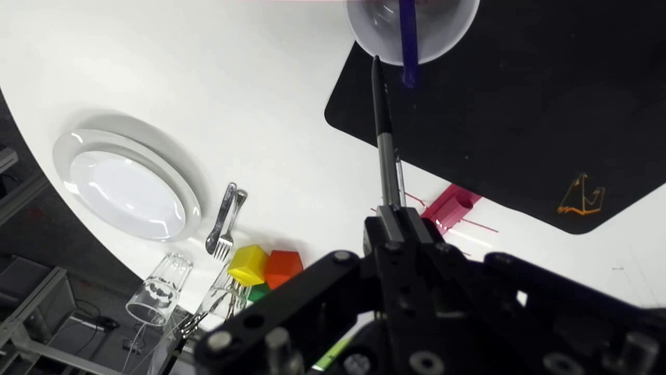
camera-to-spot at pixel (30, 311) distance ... 2271mm
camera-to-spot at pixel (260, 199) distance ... 544mm
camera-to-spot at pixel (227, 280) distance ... 634mm
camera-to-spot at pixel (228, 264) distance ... 661mm
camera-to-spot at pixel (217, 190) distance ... 551mm
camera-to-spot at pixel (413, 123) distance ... 402mm
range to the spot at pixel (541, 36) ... 318mm
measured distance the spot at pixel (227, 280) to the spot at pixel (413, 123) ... 432mm
